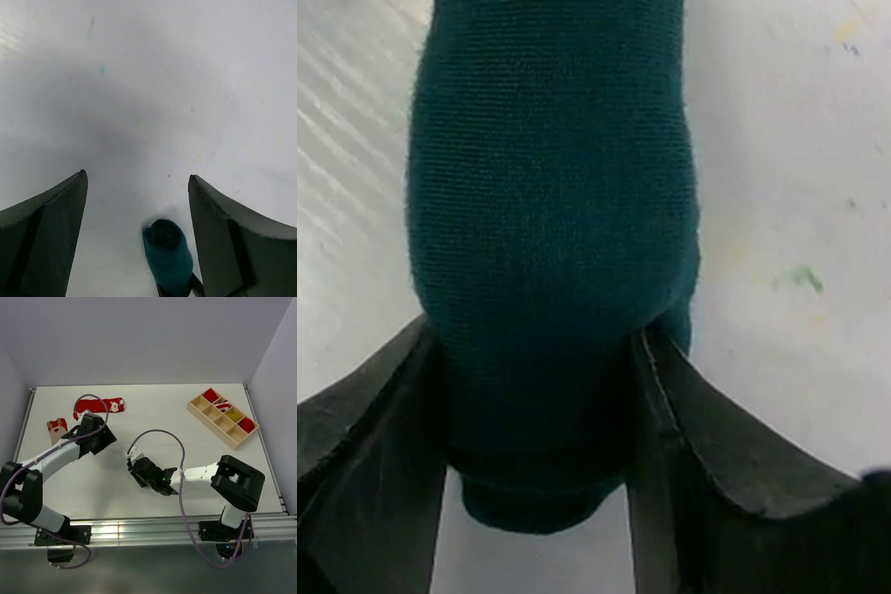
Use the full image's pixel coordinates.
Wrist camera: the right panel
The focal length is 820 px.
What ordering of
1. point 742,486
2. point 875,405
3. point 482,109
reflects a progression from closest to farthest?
point 742,486 → point 482,109 → point 875,405

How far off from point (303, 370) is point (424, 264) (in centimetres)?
5.0

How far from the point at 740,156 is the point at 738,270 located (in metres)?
0.023

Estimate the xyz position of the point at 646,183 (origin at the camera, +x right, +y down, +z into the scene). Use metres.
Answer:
(0.008, -0.017, 0.124)

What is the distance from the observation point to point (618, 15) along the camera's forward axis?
11.9 cm

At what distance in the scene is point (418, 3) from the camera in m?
0.152

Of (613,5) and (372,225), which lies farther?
(372,225)

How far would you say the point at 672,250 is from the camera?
5.04 inches

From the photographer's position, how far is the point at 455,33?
0.120m

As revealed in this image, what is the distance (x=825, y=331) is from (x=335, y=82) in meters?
0.110

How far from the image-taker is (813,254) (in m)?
0.169

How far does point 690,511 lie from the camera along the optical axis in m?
0.066

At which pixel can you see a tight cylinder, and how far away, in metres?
(551,150), 0.119 metres

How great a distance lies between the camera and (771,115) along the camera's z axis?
0.538 ft

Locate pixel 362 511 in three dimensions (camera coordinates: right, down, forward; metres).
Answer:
(-0.025, 0.023, 0.087)

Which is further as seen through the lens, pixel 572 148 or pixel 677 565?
pixel 572 148

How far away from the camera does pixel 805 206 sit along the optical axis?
0.549ft

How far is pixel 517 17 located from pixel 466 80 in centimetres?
1.2
